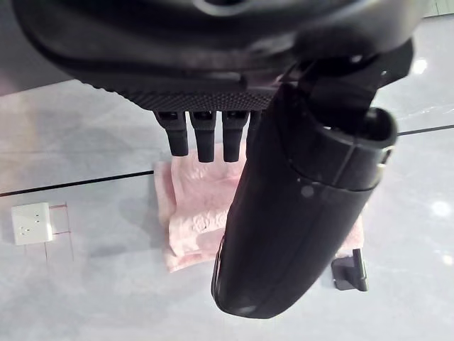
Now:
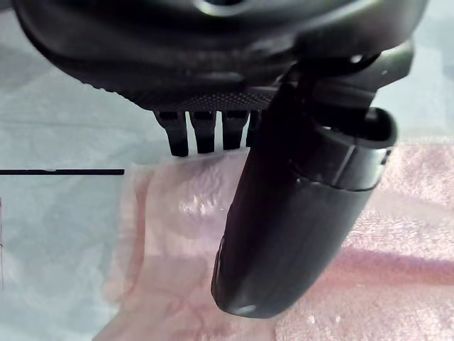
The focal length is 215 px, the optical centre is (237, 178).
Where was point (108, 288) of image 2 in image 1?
[152, 238]
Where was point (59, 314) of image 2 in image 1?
[122, 262]
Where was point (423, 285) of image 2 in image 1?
hidden
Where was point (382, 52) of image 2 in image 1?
on the gripper
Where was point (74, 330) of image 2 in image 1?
[133, 269]
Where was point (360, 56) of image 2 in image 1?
on the gripper
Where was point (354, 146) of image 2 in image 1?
on the gripper
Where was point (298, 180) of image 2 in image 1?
on the gripper
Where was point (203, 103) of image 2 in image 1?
on the gripper
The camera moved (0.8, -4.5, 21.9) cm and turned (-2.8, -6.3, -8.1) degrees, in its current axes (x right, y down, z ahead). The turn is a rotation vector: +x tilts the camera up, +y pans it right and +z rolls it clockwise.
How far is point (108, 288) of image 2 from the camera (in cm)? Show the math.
In image 1: (152, 238)
Lens distortion: small
With the camera's turn undone = (152, 238) rotated by (2.8, 6.3, 8.1) degrees = (173, 215)
Disparity in y = 215 - 288 = -73 px
Pixels from centre = 215 - 178 = 37 px
Depth = (focal length * move down - pixels from centre * move ahead) / disparity = (215 * (-4.5) - 37 * 21.9) / (-73) = (-967.5 - 810.3) / (-73) = -1777.8 / (-73) = 24.4 cm
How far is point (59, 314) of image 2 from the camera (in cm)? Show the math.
In image 1: (122, 262)
Lens distortion: small
With the camera's turn undone = (122, 262) rotated by (2.8, 6.3, 8.1) degrees = (143, 232)
Disparity in x = 143 - 59 = 84 px
Pixels from centre = 143 - 237 = -94 px
Depth = (focal length * move right - pixels from centre * move ahead) / disparity = (215 * 0.8 - (-94) * 21.9) / 84 = (172 - (-2058.6)) / 84 = 2230.6 / 84 = 26.6 cm
